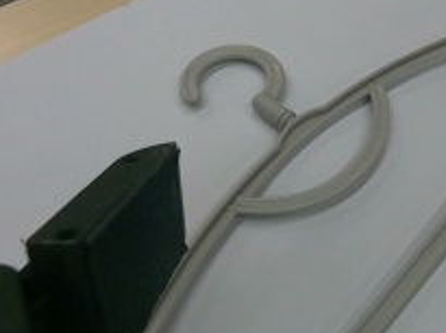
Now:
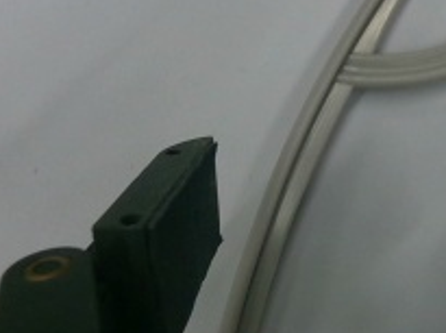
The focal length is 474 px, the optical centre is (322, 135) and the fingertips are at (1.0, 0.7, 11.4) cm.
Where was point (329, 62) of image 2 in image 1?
[226, 197]
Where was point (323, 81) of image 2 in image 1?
[220, 208]
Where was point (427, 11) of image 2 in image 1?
[289, 179]
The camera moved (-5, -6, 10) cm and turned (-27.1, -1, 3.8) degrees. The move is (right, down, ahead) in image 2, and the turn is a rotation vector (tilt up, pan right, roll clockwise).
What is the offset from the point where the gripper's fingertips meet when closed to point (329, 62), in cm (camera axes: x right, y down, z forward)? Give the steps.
In image 1: (226, 197)
Lens distortion: small
Without the rotation = (226, 197) rotated by (27.1, 1, -3.8) degrees = (227, -27)
Parallax in x = 227 − 329 = -102 px
Pixels from centre = 227 − 322 = -95 px
Depth = (focal length × move right − pixels from centre × move ahead) ÷ parallax = (474 × (-5) − (-95) × 10) ÷ (-102) = (-2370 − (-950)) ÷ (-102) = -1420 ÷ (-102) = 13.9 cm
Right of the camera = (x − centre x) × depth ÷ focal length = (329 − 322) × 13.9 ÷ 474 = 0.2 cm
Down from the camera = (y − centre y) × depth ÷ focal length = (62 − 135) × 13.9 ÷ 474 = -2.1 cm
Offset = (right, down, depth) − fingertips = (0.2, -2.1, 13.9) − (1.0, 0.7, 11.4) = (-0.8, -2.8, 2.5) cm
Between the fingers? no
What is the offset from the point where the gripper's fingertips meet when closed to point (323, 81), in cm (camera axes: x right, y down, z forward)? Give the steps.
In image 1: (220, 208)
Lens distortion: small
Without the rotation = (220, 208) rotated by (27.1, 1, -3.8) degrees = (223, -15)
Parallax in x = 223 − 323 = -100 px
Pixels from centre = 223 − 322 = -99 px
Depth = (focal length × move right − pixels from centre × move ahead) ÷ parallax = (474 × (-5) − (-99) × 10) ÷ (-100) = (-2370 − (-990)) ÷ (-100) = -1380 ÷ (-100) = 13.8 cm
Right of the camera = (x − centre x) × depth ÷ focal length = (323 − 322) × 13.8 ÷ 474 = 0.0 cm
Down from the camera = (y − centre y) × depth ÷ focal length = (81 − 135) × 13.8 ÷ 474 = -1.6 cm
Offset = (right, down, depth) − fingertips = (0.0, -1.6, 13.8) − (1.0, 0.7, 11.4) = (-1.0, -2.3, 2.4) cm
Between the fingers? no
